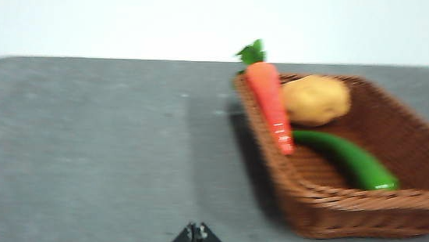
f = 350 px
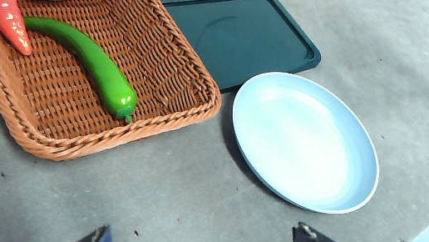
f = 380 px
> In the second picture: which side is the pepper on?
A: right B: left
B
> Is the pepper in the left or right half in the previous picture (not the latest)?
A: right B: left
A
